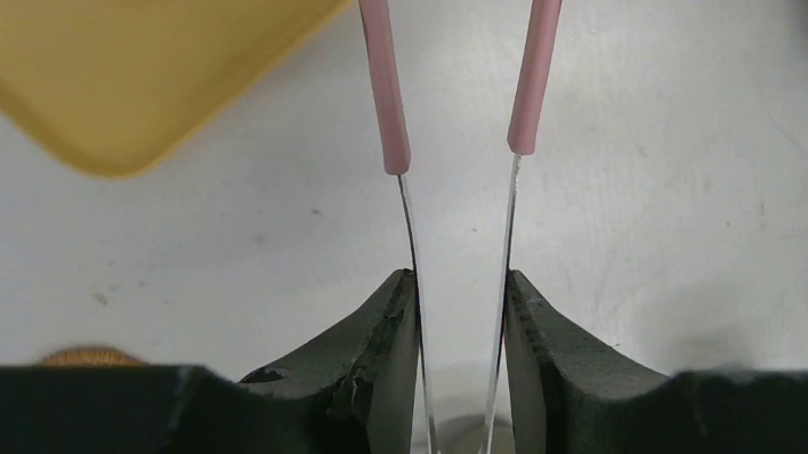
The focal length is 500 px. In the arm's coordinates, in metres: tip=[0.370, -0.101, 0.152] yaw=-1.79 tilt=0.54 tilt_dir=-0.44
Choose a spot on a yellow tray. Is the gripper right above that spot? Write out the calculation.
Yellow tray: pixel (113, 65)
Going straight down, the gripper lands at: (435, 169)
Gap right in the image ≈ -0.152 m
Gap up in the image ≈ 0.056 m
Image right, in the arm's axes = (cos(yaw), sin(yaw)) = (cos(-1.79), sin(-1.79)) = (-0.217, -0.976)
Image up, in the arm's axes = (-sin(yaw), cos(yaw)) = (0.976, -0.217)
Move = gap right * image right + gap up * image up = -0.152 * (-0.217, -0.976) + 0.056 * (0.976, -0.217) = (0.088, 0.136) m
Target = tip + move = (0.370, -0.101) + (0.088, 0.136) = (0.458, 0.035) m
Distance to move = sqrt(0.088^2 + 0.136^2) = 0.162 m
Lined up (within 0.02 m)? 0.162 >= 0.02, so no
